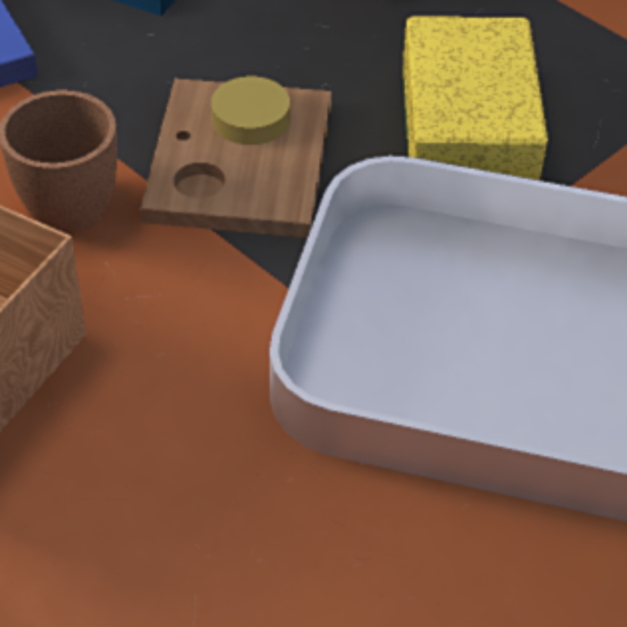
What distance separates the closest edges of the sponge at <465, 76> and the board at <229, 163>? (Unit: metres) 0.042
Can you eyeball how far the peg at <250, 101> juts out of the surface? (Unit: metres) 0.012
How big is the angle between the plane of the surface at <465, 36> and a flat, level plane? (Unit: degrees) 0
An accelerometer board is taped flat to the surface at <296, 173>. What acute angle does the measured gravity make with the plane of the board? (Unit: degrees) 90
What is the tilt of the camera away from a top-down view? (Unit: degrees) 43
